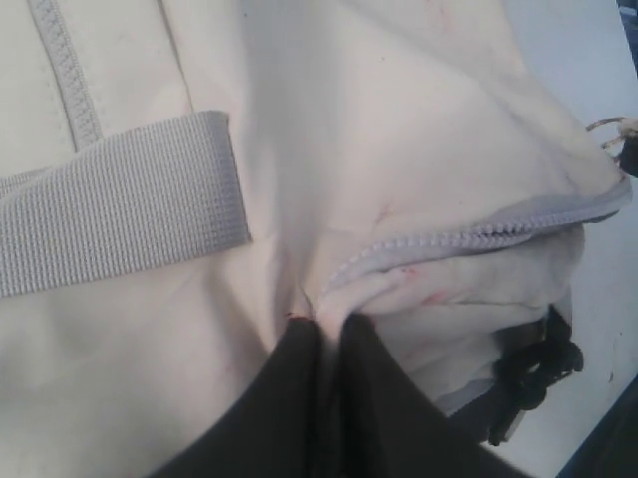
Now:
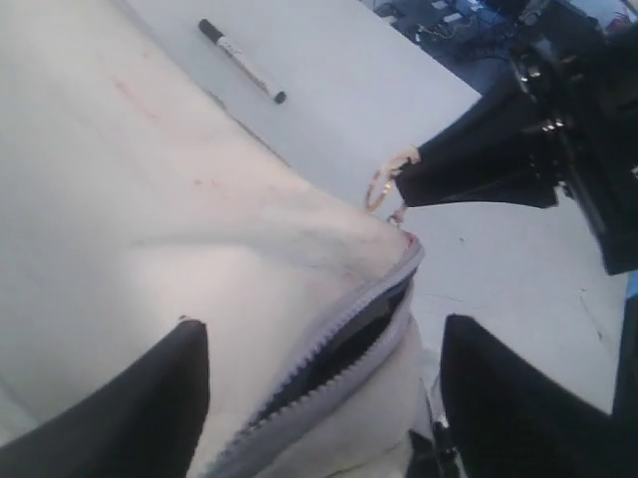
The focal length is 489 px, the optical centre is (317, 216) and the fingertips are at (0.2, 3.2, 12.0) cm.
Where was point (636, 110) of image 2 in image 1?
out of view
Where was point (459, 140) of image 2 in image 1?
out of view
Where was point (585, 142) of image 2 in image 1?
out of view
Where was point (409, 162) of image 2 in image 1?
[637, 135]
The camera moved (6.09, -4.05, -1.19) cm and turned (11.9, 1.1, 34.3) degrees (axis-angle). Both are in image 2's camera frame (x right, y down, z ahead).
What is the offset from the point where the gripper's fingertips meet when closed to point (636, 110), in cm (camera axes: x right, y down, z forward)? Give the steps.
In image 1: out of view, so can't triangulate
Depth by eye ≈ 18.4 cm
Right of the camera = (x − centre x) × depth ÷ focal length = (636 − 317) × 18.4 ÷ 489 = 12.0 cm
Down from the camera = (y − centre y) × depth ÷ focal length = (110 − 216) × 18.4 ÷ 489 = -4.0 cm
From the fingertips = (right, down, depth) − fingertips = (12.0, -4.0, 18.4) − (0.2, 3.2, 12.0) = (11.8, -7.2, 6.4) cm
Would the fingertips close on that exact spot? no
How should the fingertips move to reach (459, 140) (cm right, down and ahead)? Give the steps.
In image 1: out of view, so can't triangulate
Depth by eye ≈ 22.6 cm
Right of the camera = (x − centre x) × depth ÷ focal length = (459 − 317) × 22.6 ÷ 489 = 6.6 cm
Down from the camera = (y − centre y) × depth ÷ focal length = (140 − 216) × 22.6 ÷ 489 = -3.5 cm
From the fingertips = (right, down, depth) − fingertips = (6.6, -3.5, 22.6) − (0.2, 3.2, 12.0) = (6.4, -6.7, 10.6) cm
Would the fingertips close on that exact spot? no
